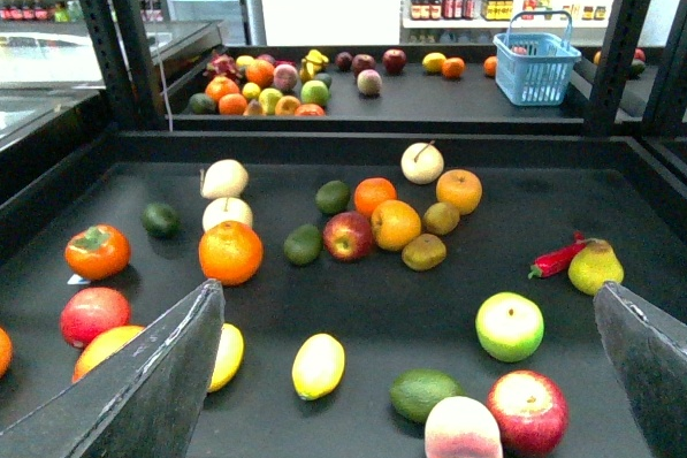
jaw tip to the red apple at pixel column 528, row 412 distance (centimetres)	43.3
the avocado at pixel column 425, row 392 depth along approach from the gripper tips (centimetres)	24.8
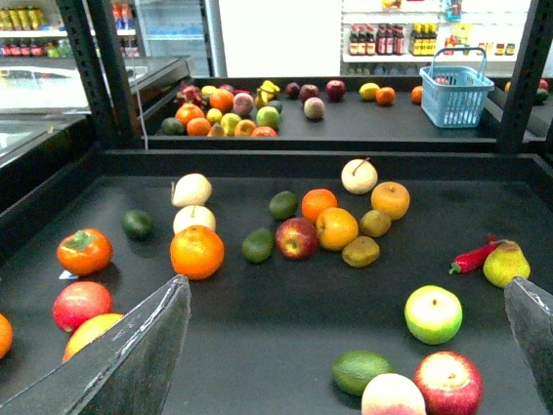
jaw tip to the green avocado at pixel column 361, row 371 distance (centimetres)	44.7
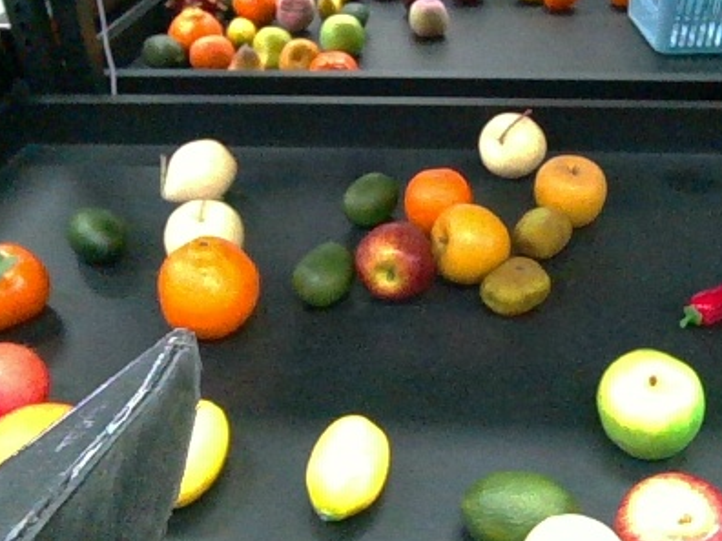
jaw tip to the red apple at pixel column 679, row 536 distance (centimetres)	43.3
